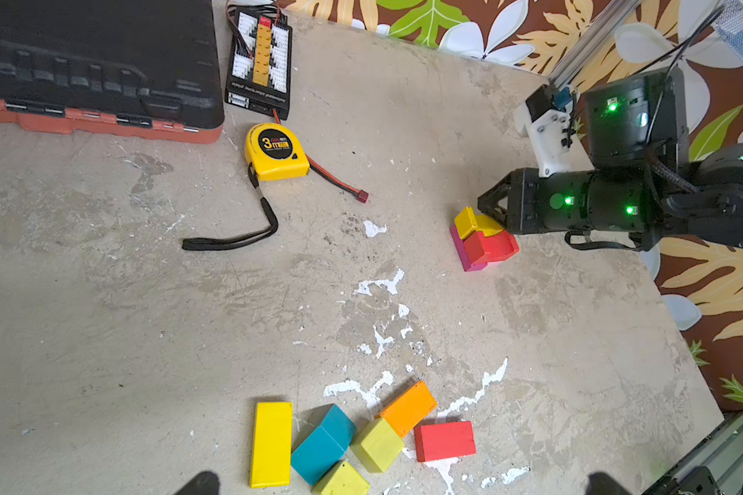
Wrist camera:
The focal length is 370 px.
Operator: If this photo were rotated 90 degrees counterclockwise, would the orange brick at (417, 403) be above or below the yellow brick at (271, 453)?
[1] below [2] above
Robot: 2
Operator: If the robot visits the orange brick at (417, 403) first and then the yellow brick at (271, 453), which way does it travel between them, right or left?
[1] left [2] right
Robot: 1
